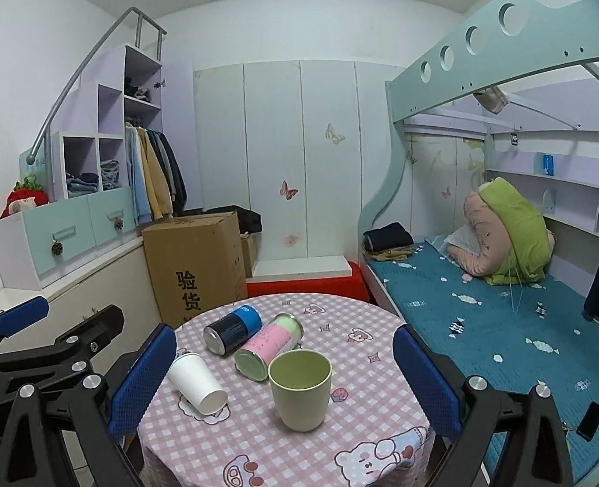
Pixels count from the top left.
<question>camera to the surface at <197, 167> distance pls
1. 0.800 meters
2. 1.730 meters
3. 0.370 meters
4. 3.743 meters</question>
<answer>2</answer>
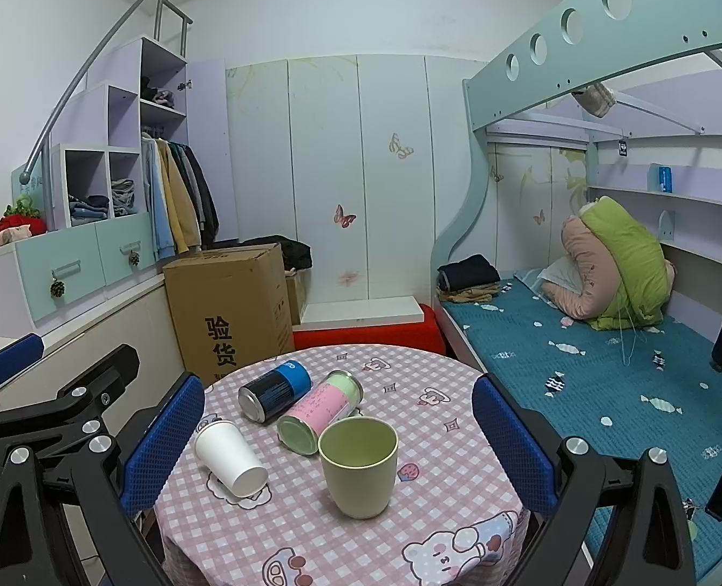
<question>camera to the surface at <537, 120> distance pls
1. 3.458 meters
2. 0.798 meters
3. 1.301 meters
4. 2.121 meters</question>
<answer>3</answer>
